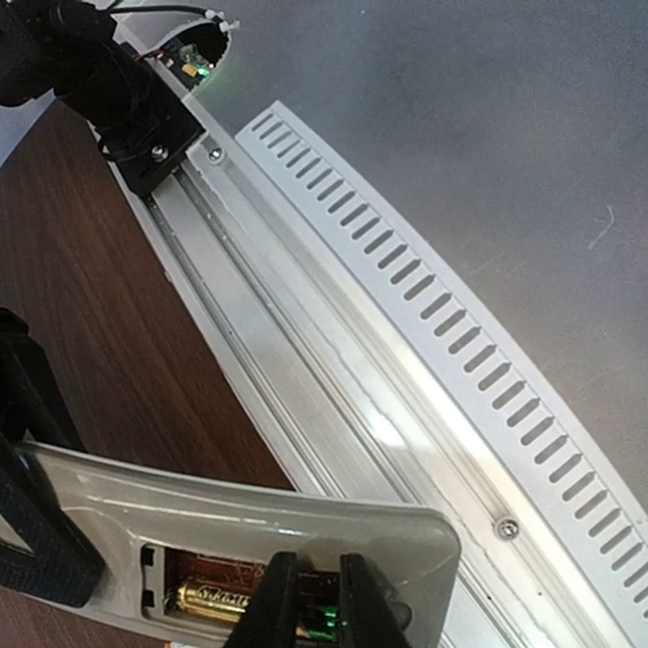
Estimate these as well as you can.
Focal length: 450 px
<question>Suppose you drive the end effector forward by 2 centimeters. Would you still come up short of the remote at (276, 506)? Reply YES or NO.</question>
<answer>NO.</answer>
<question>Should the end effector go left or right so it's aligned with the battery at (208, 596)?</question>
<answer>Left.</answer>
